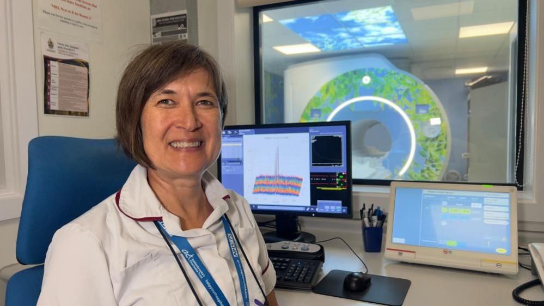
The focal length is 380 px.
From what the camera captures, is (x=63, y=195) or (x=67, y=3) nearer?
(x=63, y=195)

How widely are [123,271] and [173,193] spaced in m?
0.25

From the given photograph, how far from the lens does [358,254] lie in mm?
1449

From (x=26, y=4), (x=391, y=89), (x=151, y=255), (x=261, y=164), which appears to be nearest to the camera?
(x=151, y=255)

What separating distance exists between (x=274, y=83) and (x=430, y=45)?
86cm

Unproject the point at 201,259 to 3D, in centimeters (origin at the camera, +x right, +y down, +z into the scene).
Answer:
(-17, 25, 89)

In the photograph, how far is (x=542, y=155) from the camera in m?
1.48

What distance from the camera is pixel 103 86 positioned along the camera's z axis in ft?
5.03

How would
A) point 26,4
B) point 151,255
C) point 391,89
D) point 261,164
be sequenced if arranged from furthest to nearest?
1. point 391,89
2. point 261,164
3. point 26,4
4. point 151,255

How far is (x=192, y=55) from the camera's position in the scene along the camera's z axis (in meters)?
0.96

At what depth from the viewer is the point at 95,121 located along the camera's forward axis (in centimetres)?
150

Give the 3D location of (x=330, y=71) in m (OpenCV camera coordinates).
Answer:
(0.33, -0.45, 2.09)

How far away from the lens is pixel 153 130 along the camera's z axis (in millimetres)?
904

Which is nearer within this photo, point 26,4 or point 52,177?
point 52,177

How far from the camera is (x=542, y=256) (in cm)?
114

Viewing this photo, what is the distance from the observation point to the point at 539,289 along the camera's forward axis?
3.65 ft

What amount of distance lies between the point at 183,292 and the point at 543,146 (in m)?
1.46

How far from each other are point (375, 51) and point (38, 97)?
1.57 meters

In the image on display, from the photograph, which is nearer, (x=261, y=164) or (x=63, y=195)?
(x=63, y=195)

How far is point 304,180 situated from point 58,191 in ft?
3.01

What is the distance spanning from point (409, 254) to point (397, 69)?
102cm

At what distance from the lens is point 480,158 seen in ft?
5.85

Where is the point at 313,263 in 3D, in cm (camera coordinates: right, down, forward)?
(13, 36, 121)
